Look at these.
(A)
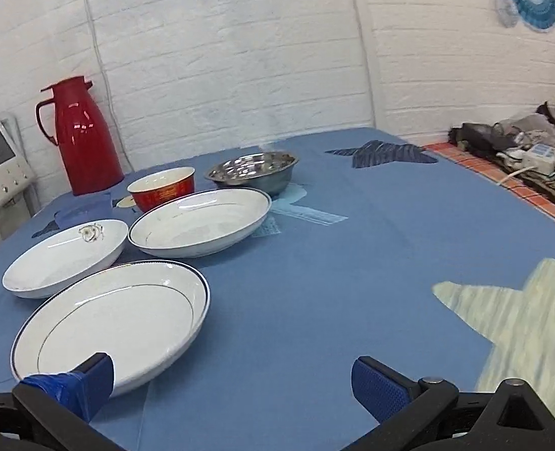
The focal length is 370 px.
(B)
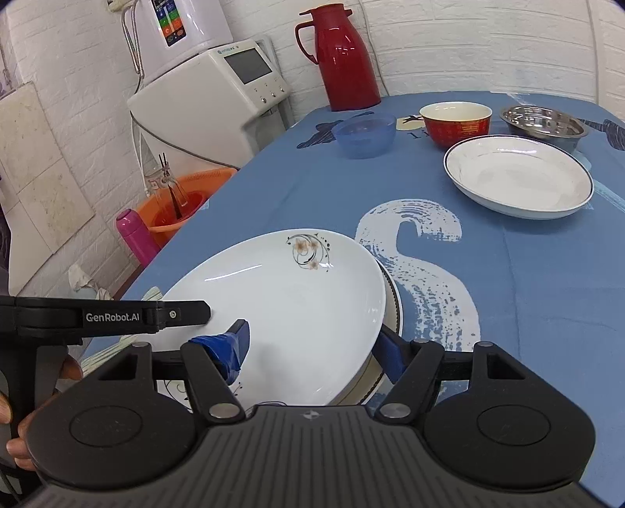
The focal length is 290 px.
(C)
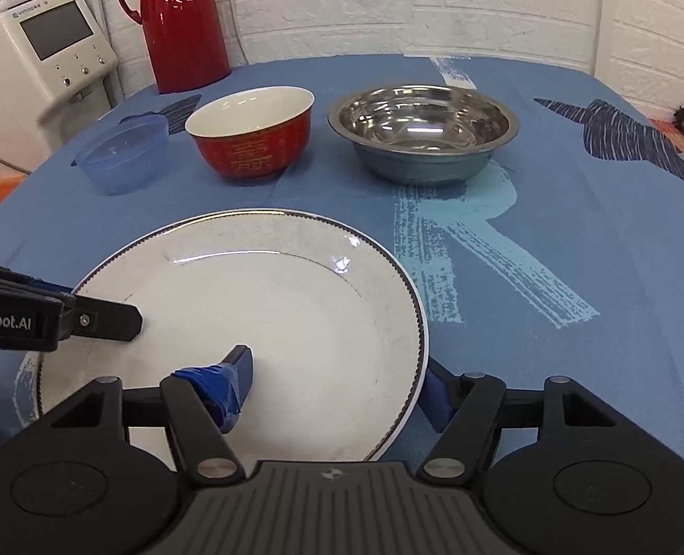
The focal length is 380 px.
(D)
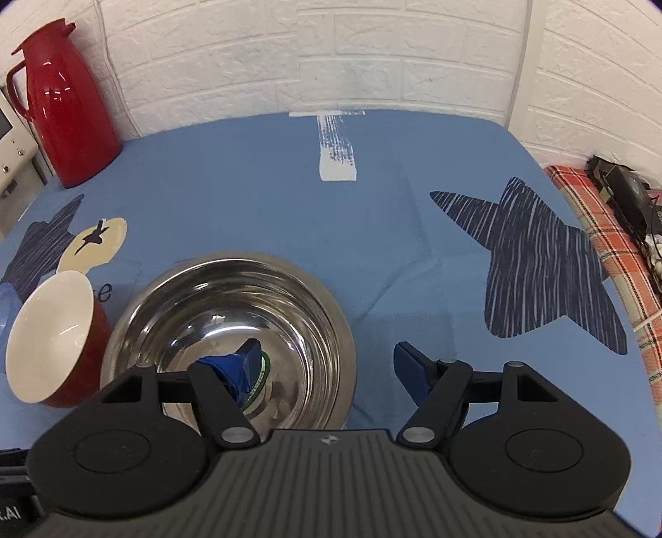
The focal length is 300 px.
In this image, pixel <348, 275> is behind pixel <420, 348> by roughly 4 cm.
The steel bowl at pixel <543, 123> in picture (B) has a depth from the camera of 31 cm.
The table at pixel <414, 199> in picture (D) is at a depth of 29 cm.
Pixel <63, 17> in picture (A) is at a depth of 78 cm.
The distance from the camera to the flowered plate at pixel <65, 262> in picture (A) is 46 cm.
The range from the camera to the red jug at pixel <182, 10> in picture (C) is 49 cm.
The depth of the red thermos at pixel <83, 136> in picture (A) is 81 cm.
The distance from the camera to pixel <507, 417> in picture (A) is 7 cm.
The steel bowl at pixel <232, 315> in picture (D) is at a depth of 19 cm.
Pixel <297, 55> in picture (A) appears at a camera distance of 91 cm.
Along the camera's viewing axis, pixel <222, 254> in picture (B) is 21 cm out.
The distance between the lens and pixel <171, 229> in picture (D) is 28 cm.
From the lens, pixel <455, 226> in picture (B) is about 25 cm away.
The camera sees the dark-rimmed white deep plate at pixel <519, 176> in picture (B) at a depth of 27 cm.
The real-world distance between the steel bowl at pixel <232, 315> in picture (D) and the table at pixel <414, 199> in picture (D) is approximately 20 cm.
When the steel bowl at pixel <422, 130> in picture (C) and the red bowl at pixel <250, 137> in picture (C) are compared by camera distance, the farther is the steel bowl.
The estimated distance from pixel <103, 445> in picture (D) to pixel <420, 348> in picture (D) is 19 cm.
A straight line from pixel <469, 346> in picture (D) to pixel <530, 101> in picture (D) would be 47 cm long.
